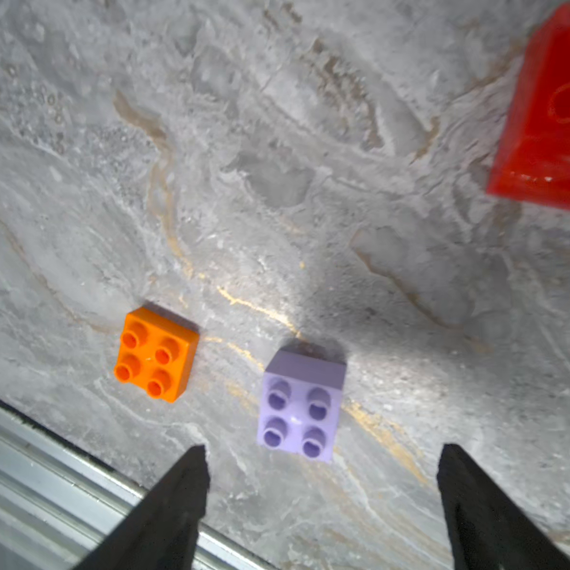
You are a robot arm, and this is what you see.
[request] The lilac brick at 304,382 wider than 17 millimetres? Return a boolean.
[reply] true
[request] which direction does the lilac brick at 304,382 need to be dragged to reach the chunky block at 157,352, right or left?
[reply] left
